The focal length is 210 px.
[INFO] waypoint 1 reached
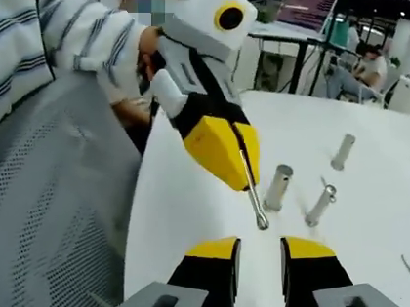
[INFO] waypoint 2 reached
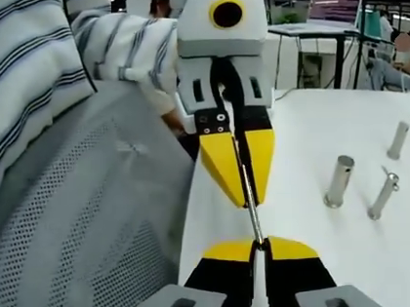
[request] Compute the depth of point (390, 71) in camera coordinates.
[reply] Roughly 125.3 cm from the viewpoint.
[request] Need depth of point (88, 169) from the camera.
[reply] It's roughly 19.4 cm from the lens.
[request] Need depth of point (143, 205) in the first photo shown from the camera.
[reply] It's about 24.7 cm away.
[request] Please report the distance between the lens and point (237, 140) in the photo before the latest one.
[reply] It's about 13.9 cm away.
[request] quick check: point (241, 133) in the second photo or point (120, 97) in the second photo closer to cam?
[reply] Point (241, 133) in the second photo is in front.
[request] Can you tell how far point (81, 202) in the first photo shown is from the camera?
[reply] 20.3 cm from the camera.
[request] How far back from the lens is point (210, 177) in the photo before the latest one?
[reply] That's 28.8 cm.
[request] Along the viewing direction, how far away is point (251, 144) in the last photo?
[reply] The camera is 12.6 cm from point (251, 144) in the last photo.
